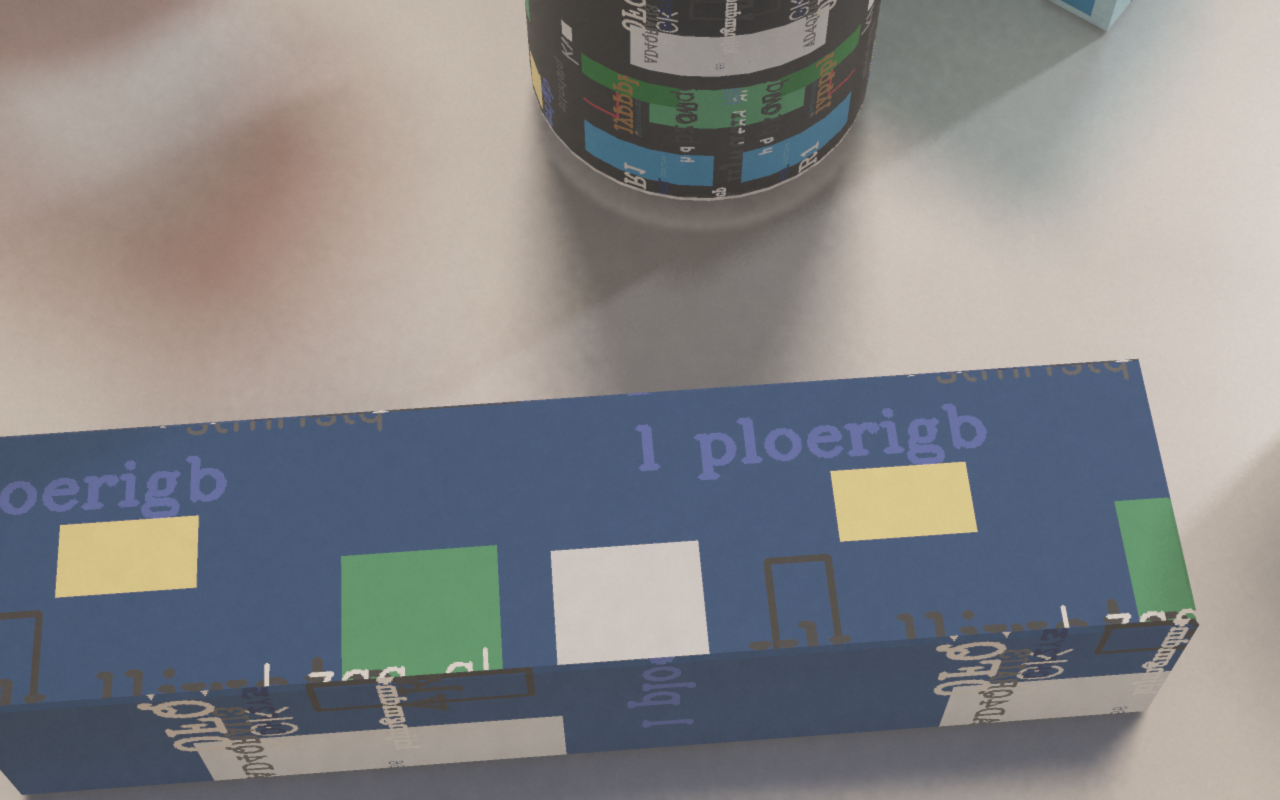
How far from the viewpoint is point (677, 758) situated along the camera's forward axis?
0.329m

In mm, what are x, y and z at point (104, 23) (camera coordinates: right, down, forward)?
(-107, -75, 403)

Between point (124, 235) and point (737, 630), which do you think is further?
point (124, 235)

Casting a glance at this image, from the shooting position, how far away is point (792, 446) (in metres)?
0.313

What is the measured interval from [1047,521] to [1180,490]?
5.5 cm

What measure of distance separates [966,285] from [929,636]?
9.5 centimetres

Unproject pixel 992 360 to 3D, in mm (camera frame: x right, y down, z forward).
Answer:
(64, -7, 365)

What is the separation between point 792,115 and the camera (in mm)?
361

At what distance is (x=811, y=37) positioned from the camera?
343 mm

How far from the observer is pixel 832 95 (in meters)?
0.365

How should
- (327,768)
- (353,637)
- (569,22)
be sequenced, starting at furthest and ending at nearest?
1. (569,22)
2. (327,768)
3. (353,637)

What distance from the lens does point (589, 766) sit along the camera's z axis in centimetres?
32.8

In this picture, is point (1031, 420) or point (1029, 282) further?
point (1029, 282)

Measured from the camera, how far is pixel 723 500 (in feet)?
1.014

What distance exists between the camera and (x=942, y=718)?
0.327m

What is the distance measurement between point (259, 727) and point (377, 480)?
0.042 m

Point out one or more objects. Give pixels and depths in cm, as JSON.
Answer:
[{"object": "box", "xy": [583, 575], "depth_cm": 30.3}]

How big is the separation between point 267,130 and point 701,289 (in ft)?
0.299
